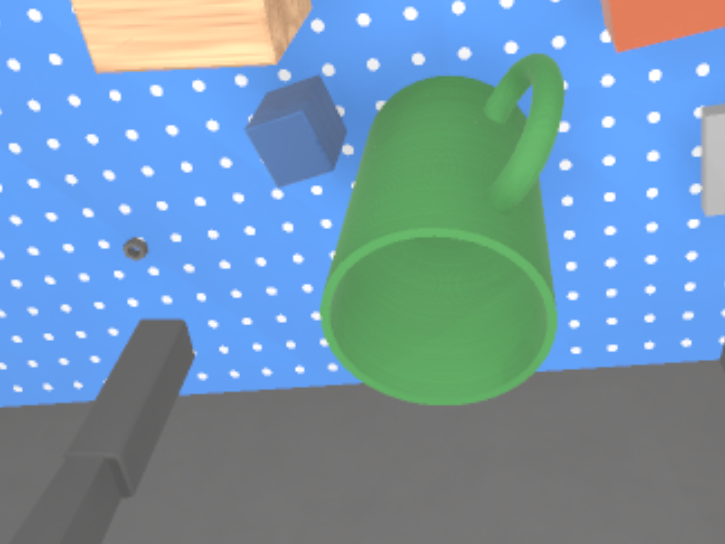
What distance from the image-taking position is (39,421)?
0.981 meters

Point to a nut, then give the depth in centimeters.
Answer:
(137, 245), 35.4 centimeters

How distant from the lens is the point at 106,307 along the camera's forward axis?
0.390 meters

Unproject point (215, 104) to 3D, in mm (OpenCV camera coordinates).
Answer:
(-62, -72, 305)

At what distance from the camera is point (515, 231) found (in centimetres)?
20.7

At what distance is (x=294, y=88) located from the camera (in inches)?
11.31

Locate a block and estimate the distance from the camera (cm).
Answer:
(298, 130), 26.7 cm

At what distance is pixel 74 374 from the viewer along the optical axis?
0.427m

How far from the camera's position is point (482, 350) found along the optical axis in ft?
0.828

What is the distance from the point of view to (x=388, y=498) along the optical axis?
0.767 meters

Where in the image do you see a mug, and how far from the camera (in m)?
(448, 289), 0.285 m

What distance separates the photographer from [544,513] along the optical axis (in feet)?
2.327
